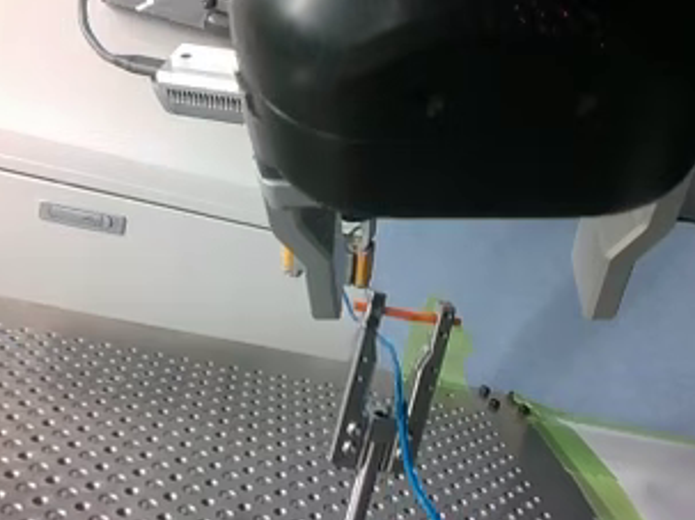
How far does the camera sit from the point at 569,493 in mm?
498

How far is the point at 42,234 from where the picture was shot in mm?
1054

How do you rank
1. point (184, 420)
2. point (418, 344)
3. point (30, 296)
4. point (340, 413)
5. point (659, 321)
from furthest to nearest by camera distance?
point (30, 296) > point (659, 321) > point (418, 344) > point (184, 420) > point (340, 413)

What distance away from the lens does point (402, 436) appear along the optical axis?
24.3cm

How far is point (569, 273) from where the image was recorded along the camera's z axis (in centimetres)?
102.1

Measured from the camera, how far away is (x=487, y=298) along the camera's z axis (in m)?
0.97

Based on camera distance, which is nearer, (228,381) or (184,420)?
(184,420)

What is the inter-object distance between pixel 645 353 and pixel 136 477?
28.34 inches

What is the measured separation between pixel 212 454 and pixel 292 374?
16.7cm

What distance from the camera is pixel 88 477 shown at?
38.7cm

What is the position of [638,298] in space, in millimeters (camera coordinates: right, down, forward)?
(425, 57, 989)

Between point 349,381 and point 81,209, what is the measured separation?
91.5cm

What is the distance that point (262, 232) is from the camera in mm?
1093

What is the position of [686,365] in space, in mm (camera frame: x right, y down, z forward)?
(449, 140, 889)

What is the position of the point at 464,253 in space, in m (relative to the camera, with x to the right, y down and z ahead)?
(0.176, -0.011, 1.037)

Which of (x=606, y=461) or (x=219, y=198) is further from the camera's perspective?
(x=219, y=198)

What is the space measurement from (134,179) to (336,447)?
0.93 m

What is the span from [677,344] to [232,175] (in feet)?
2.35

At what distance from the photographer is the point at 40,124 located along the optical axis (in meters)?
1.09

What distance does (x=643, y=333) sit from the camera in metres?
0.93

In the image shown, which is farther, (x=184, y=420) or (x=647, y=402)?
(x=647, y=402)

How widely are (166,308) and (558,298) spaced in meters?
0.58

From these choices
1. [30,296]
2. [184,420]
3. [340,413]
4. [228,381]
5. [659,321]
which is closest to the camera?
[340,413]
